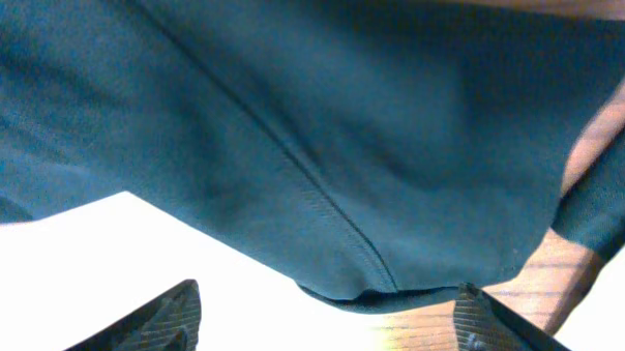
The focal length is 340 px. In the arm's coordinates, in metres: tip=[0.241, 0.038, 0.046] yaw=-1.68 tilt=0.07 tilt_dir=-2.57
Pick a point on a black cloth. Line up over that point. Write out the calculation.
Black cloth: pixel (607, 202)
Going straight down, the gripper lands at: (323, 211)
Error right in the image: about 0.120 m
Error up in the image: about 0.002 m
Image right, in the arm's axes = (cos(yaw), sin(yaw)) = (cos(-1.68), sin(-1.68)) = (-0.109, -0.994)
Image up, in the arm's axes = (-sin(yaw), cos(yaw)) = (0.994, -0.109)
Move = error right * image right + error up * image up = 0.120 * (-0.109, -0.994) + 0.002 * (0.994, -0.109) = (-0.011, -0.119) m
New position = tip + move = (0.241, 0.038) + (-0.011, -0.119) = (0.230, -0.081) m
Length of the move = sqrt((-0.011)^2 + (-0.119)^2) = 0.120 m
Lined up before moving (within 0.02 m)? 0.120 >= 0.02, so no
